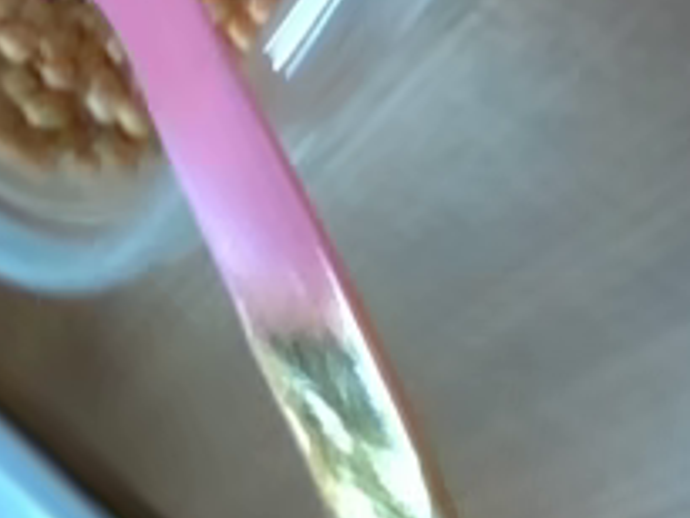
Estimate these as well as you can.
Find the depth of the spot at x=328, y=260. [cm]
Approx. 12.3 centimetres
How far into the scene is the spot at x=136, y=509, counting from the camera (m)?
Approx. 0.343 metres
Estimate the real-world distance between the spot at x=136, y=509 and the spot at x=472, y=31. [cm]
Approx. 21.0 centimetres
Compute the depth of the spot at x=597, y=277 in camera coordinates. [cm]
Approx. 21.2 centimetres
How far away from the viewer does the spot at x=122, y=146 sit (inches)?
Approx. 6.6 inches
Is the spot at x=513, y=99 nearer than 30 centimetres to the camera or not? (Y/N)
Y
